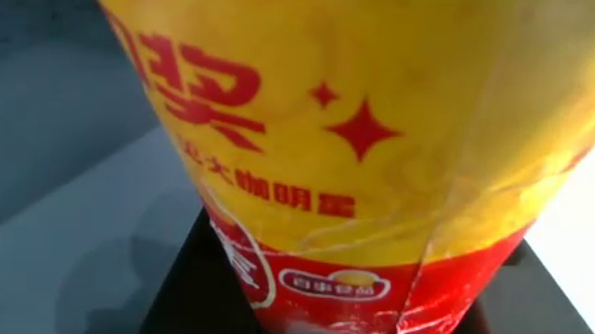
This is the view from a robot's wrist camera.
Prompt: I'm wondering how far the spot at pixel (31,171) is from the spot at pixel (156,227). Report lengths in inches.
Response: 3.7 inches

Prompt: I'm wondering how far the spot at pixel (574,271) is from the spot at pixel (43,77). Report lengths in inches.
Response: 16.6 inches

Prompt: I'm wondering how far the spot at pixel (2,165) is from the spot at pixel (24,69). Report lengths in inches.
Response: 3.9 inches

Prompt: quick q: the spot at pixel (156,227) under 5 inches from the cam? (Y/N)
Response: N

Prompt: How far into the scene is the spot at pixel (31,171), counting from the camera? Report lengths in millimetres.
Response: 294 millimetres

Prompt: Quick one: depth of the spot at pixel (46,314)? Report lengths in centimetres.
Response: 24.0 centimetres

